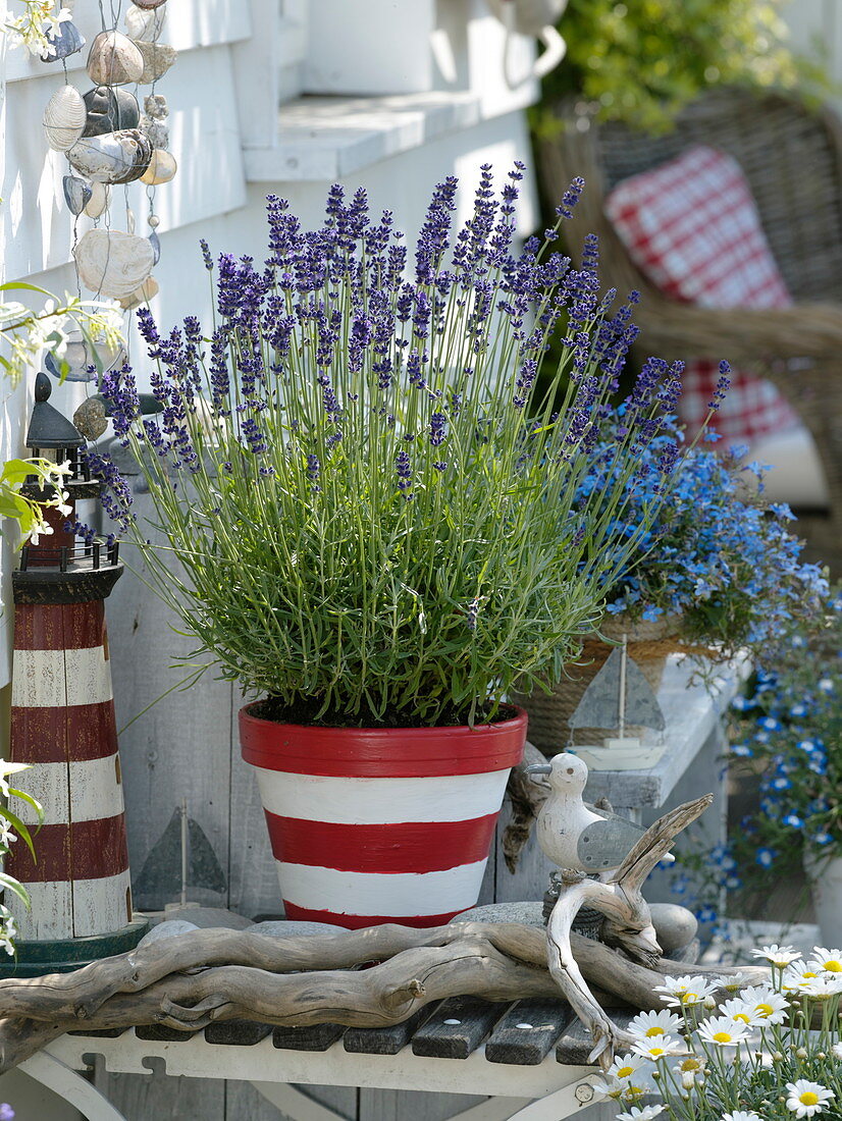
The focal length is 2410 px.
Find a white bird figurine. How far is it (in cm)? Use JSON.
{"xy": [580, 821], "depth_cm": 175.0}
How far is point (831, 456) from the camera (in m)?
3.48
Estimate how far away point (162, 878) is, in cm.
194.4
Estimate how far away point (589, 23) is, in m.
3.89
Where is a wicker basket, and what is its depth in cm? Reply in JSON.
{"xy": [585, 670], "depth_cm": 200.9}
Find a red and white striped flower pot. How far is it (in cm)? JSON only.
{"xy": [381, 815], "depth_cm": 175.6}
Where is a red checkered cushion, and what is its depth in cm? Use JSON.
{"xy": [706, 271], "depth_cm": 378.2}
